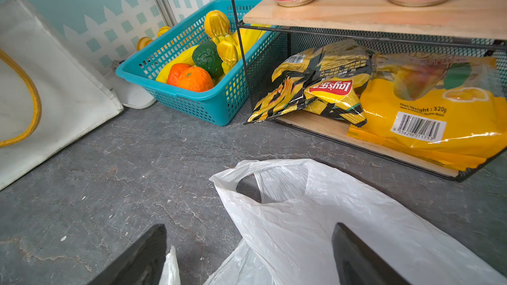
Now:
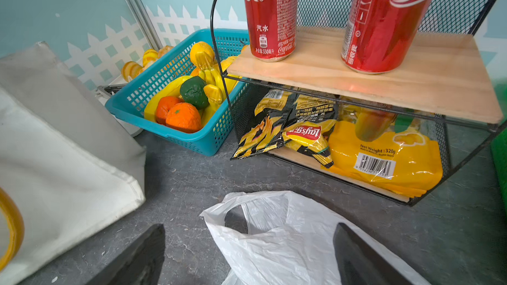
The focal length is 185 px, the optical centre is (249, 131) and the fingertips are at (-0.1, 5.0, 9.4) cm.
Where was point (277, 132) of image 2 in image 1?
[299, 89]
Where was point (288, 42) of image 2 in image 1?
out of view
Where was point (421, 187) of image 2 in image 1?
[480, 154]
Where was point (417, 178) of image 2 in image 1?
[476, 141]
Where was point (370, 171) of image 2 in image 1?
[411, 134]
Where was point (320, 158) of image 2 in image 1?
[350, 117]
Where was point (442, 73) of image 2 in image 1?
out of view
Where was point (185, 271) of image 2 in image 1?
[192, 239]
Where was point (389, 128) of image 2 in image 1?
[438, 86]
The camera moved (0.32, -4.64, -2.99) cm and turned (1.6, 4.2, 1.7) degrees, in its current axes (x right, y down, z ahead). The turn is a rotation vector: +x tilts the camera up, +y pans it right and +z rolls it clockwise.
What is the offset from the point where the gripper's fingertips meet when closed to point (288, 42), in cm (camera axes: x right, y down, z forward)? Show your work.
In image 1: out of view, so can't triangulate
Estimated depth ≈ 24.6 cm
Right of the camera ≈ 5.3 cm
Down from the camera ≈ -11.1 cm
Offset = (right, down, depth) − fingertips = (5.3, -11.1, 24.6) − (-0.1, 5.0, 9.4) = (5.4, -16.1, 15.2) cm
Between the fingers? no
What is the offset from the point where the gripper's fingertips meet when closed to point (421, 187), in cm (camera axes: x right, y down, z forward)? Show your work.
In image 1: (480, 154)
Lens distortion: small
With the camera's turn undone = (480, 154) rotated by (-1.6, -4.2, -1.7) degrees = (449, 151)
Shift in y = 151 − 187 = -36 px
Pixels from centre = 151 − 131 = 20 px
Depth = (focal length × move down − pixels from centre × move ahead) ÷ shift = (185 × (-4.64) − 20 × (-2.99)) ÷ (-36) = (-858.4 − (-59.8)) ÷ (-36) = -798.6 ÷ (-36) = 22.2 cm
Right of the camera ≈ 20.8 cm
Down from the camera ≈ 6.3 cm
Offset = (right, down, depth) − fingertips = (20.8, 6.3, 22.2) − (-0.1, 5.0, 9.4) = (20.9, 1.3, 12.8) cm
Between the fingers? no
